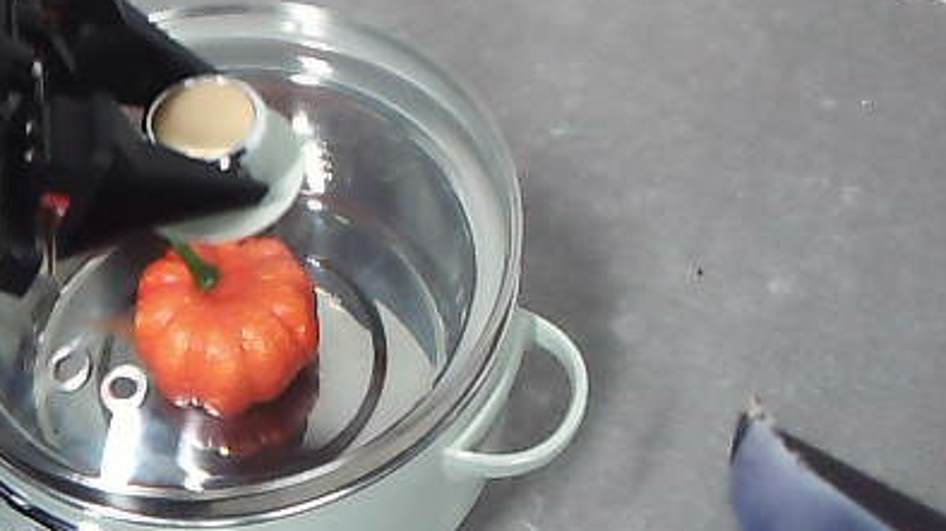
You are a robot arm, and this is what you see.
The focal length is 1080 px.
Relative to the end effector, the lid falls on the right.
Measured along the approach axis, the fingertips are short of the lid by 367 mm.
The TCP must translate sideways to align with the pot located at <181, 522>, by 59 mm left.
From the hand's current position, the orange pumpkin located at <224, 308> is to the left.
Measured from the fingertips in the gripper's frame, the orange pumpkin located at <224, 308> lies 55 mm left, 121 mm down and 294 mm forward.
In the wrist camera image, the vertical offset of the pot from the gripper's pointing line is 150 mm down.
